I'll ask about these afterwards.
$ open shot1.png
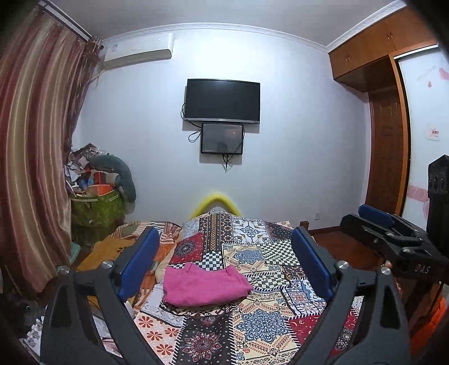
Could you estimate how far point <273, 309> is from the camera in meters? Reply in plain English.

Somewhere near 0.38 meters.

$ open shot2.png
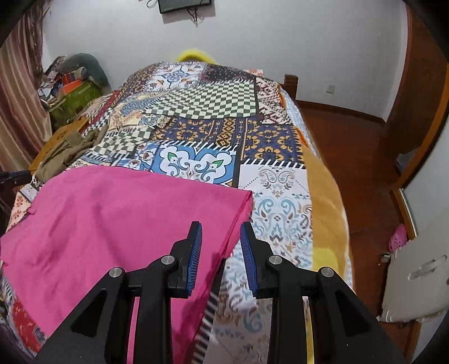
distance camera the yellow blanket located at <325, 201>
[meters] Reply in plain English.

It's 0.22 meters away.

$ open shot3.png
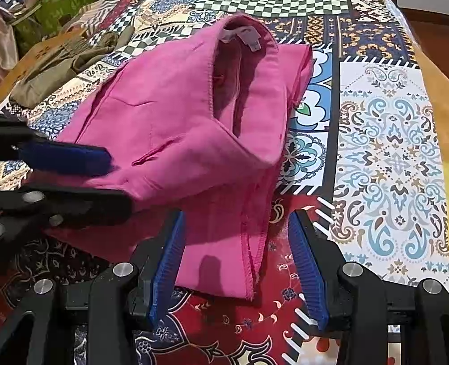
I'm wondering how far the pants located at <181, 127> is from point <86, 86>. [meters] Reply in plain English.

Straight line: 0.28 meters.

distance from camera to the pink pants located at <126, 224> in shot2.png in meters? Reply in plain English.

I'd estimate 0.17 meters.

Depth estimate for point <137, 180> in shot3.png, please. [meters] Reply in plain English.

I'd estimate 0.13 meters.

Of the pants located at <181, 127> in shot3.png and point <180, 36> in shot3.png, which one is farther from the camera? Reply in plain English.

That would be point <180, 36> in shot3.png.

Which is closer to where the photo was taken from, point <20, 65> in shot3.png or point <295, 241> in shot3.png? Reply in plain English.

That's point <295, 241> in shot3.png.

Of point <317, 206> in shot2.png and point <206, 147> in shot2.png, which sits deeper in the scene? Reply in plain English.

It's point <206, 147> in shot2.png.

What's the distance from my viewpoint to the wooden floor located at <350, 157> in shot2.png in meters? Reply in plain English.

It's roughly 1.03 meters from the lens.

